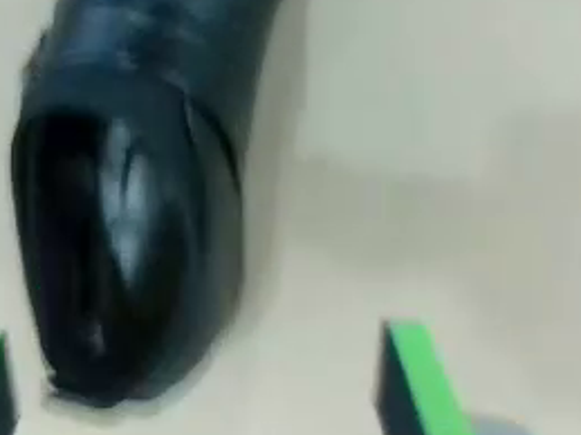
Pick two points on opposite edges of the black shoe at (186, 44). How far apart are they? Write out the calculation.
Physical size ≈ 6.8 cm
Edge pixels: (53, 21), (261, 58)
Size in the image = √((261 - 53)² + (58 - 21)²) = 211 px
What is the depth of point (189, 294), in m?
0.246
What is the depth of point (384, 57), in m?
0.299
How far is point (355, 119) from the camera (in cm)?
30.7
